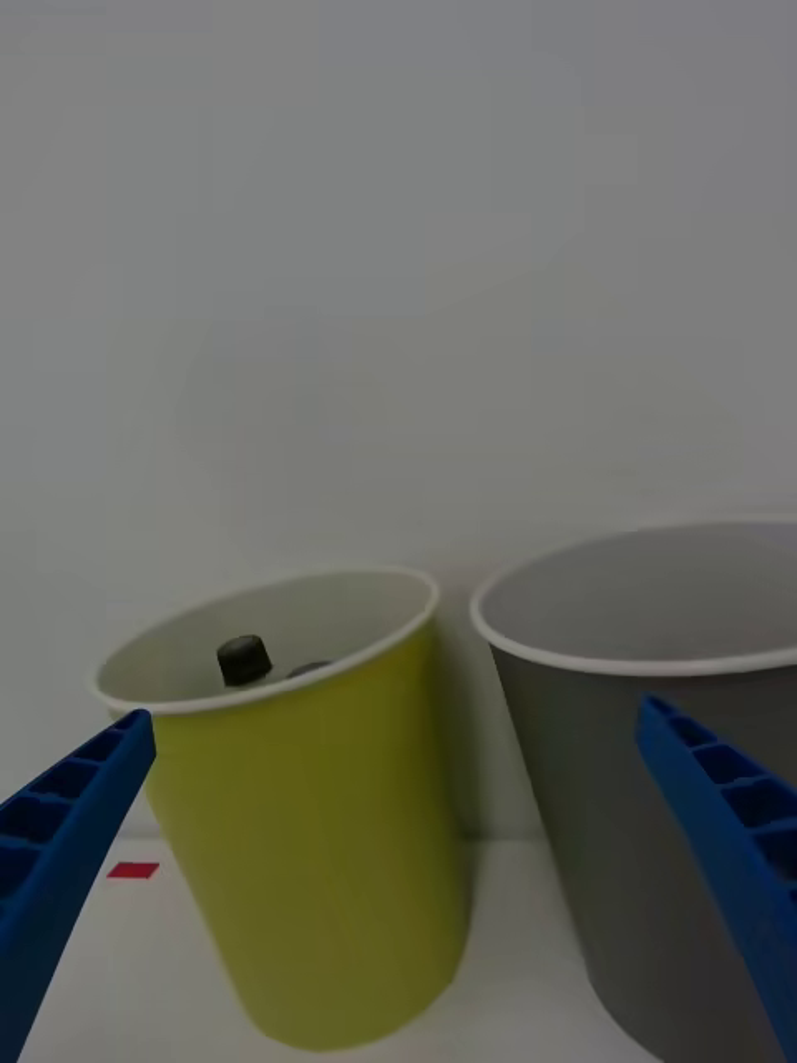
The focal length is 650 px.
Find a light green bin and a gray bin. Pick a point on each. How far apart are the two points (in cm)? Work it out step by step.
Light green bin: pixel (324, 831), depth ≈ 32.1 cm
Gray bin: pixel (595, 798), depth ≈ 27.8 cm
Offset in the image plane ≈ 12.6 cm
Depth offset = 32.1 − 27.8 = 4.3 cm
Straight-line distance = √(offset in the image plane² + depth offset²) = √(12.6² + 4.3²) = 13.3 cm
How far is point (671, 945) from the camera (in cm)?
28.6
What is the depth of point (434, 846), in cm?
36.6
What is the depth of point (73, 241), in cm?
44.3
